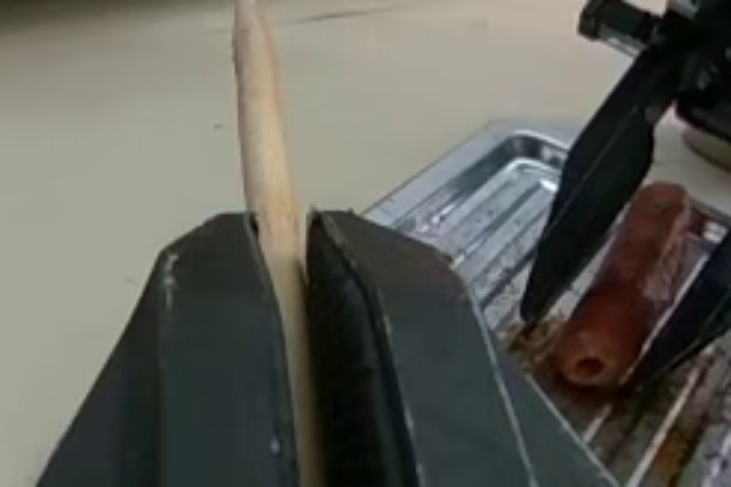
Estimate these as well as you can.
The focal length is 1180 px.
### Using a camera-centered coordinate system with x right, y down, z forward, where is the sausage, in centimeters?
(9.9, 2.8, 27.0)

